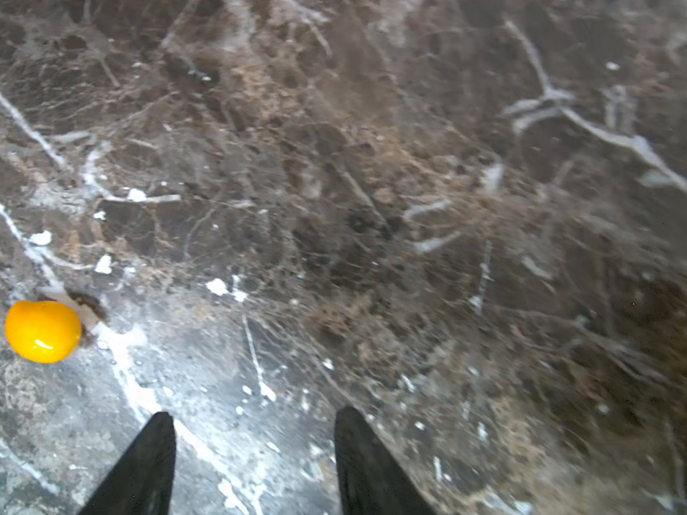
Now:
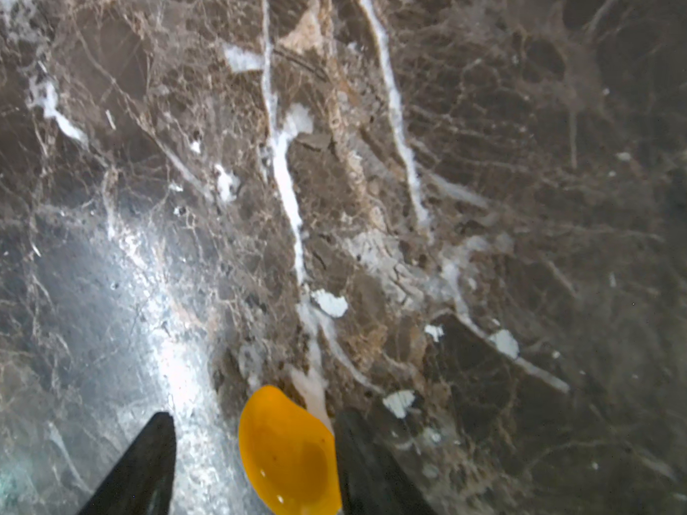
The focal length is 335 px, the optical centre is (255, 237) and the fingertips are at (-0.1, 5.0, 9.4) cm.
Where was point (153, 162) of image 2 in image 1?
out of view
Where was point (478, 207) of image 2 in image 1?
[84, 137]
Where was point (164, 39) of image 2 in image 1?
out of view
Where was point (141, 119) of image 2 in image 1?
out of view
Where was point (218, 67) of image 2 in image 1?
out of view
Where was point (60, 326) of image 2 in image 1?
out of view
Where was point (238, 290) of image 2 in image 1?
out of view
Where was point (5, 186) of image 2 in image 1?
out of view
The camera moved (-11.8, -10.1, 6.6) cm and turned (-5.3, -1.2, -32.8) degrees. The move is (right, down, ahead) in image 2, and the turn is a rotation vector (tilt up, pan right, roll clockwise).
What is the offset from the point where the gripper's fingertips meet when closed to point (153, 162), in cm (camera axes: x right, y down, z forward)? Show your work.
Match in image 1: out of view, so can't triangulate
Depth by eye ≈ 12.3 cm
Right of the camera ≈ -3.8 cm
Down from the camera ≈ -2.6 cm
Offset = (right, down, depth) − fingertips = (-3.8, -2.6, 12.3) − (-0.1, 5.0, 9.4) = (-3.7, -7.6, 2.9) cm
Between the fingers? no
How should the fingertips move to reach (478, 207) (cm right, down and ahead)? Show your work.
Match in image 1: (84, 137)
Lens distortion: small
Without the rotation = (84, 137) rotated by (5.3, 1.2, 32.8) degrees = (178, 26)
Shift in x = 178 − 478 = -300 px
Pixels from centre = 178 − 255 = -77 px
Depth = (focal length × move right − pixels from centre × move ahead) / shift = (335 × (-11.8) − (-77) × 6.6) / (-300) = (-3953 − (-508.2)) / (-300) = -3444.8 / (-300) = 11.5 cm
Right of the camera = (x − centre x) × depth / focal length = (478 − 255) × 11.5 / 335 = 7.7 cm
Down from the camera = (y − centre y) × depth / focal length = (207 − 237) × 11.5 / 335 = -1.0 cm
Offset = (right, down, depth) − fingertips = (7.7, -1.0, 11.5) − (-0.1, 5.0, 9.4) = (7.8, -6.0, 2.1) cm
Between the fingers? no
